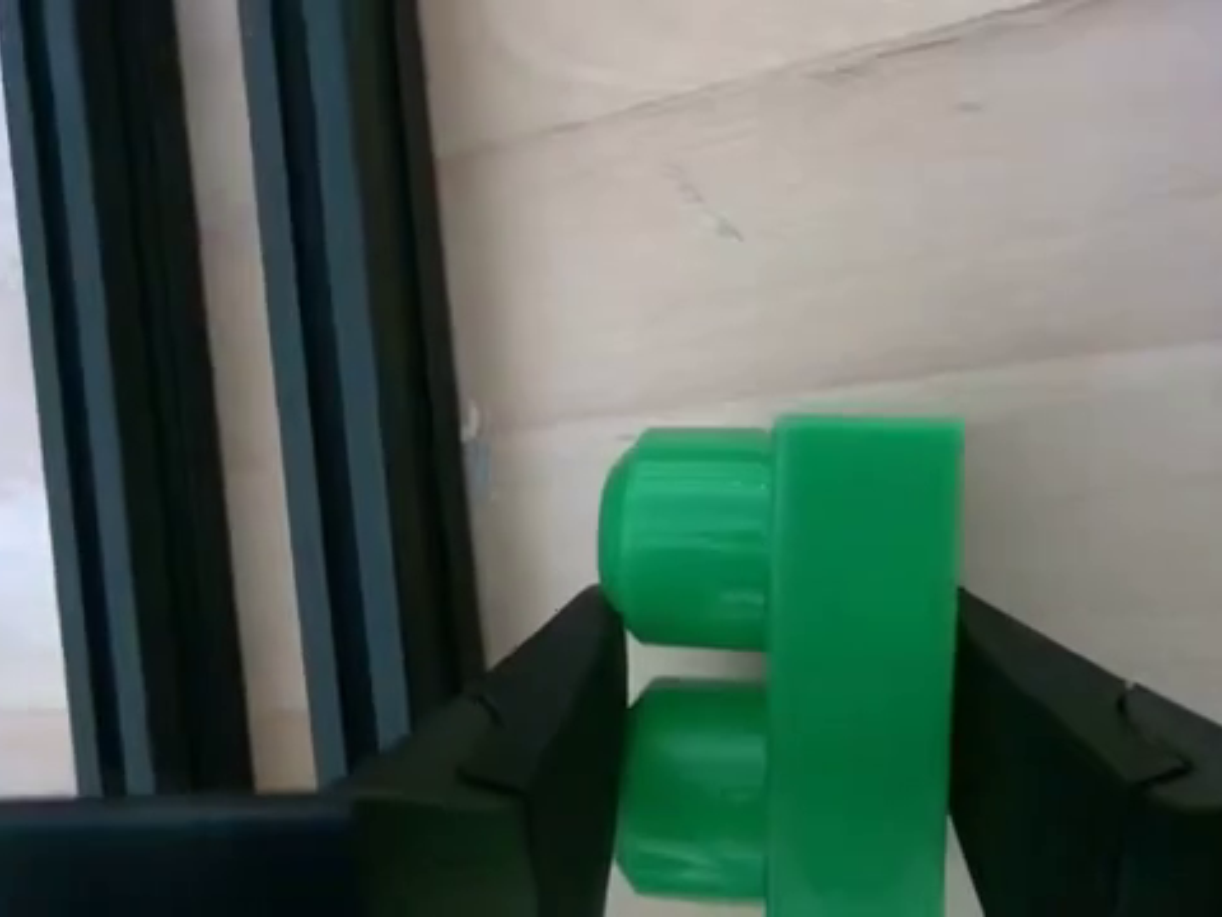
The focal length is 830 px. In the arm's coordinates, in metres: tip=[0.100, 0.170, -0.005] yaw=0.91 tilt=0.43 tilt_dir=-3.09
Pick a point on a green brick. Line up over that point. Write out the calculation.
Green brick: pixel (813, 640)
Where the gripper would land: (762, 612)
Offset right in the picture ~ 0.010 m
Offset up in the picture ~ 0.002 m
Picture right, in the arm's axes = (cos(yaw), sin(yaw)) = (cos(0.91), sin(0.91)) = (0.614, 0.790)
Picture up, in the arm's axes = (-sin(yaw), cos(yaw)) = (-0.790, 0.614)
Move = offset right * picture right + offset up * picture up = 0.010 * (0.614, 0.790) + 0.002 * (-0.790, 0.614) = (0.005, 0.009) m
Target = tip + move = (0.100, 0.170) + (0.005, 0.009) = (0.105, 0.179) m
Distance to move = sqrt(0.005**2 + 0.009**2) = 0.010 m
Lined up before moving (within 0.02 m)? 0.010 < 0.02, so yes
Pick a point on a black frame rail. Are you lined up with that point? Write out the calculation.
Black frame rail: pixel (352, 383)
Where the gripper would land: (762, 612)
Offset right in the picture ~ -0.059 m
Offset up in the picture ~ 0.032 m
Picture right, in the arm's axes = (cos(yaw), sin(yaw)) = (cos(0.91), sin(0.91)) = (0.614, 0.790)
Picture up, in the arm's axes = (-sin(yaw), cos(yaw)) = (-0.790, 0.614)
Move = offset right * picture right + offset up * picture up = -0.059 * (0.614, 0.790) + 0.032 * (-0.790, 0.614) = (-0.062, -0.027) m
Target = tip + move = (0.100, 0.170) + (-0.062, -0.027) = (0.038, 0.143) m
Distance to move = sqrt((-0.062)**2 + (-0.027)**2) = 0.068 m
Lined up (within 0.02 m)? 0.068 >= 0.02, so no
